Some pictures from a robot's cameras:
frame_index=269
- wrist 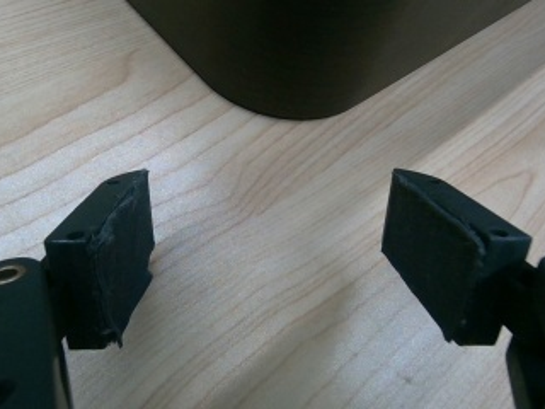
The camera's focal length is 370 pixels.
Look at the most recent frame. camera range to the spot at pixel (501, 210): 14.1 centimetres.
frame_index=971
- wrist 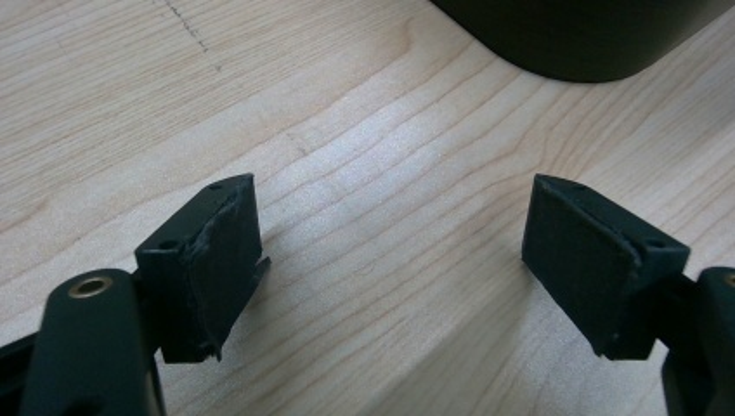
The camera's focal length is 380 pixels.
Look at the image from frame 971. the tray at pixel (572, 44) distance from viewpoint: 11.9 centimetres.
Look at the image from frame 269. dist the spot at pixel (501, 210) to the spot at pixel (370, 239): 5.5 centimetres.
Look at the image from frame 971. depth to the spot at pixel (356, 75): 13.0 centimetres.
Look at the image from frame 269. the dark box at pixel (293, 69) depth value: 11.9 centimetres.
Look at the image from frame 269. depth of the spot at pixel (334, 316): 10.8 centimetres.
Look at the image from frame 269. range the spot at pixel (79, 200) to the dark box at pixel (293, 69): 7.8 centimetres.
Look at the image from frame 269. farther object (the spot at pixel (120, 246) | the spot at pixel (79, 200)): The spot at pixel (79, 200).
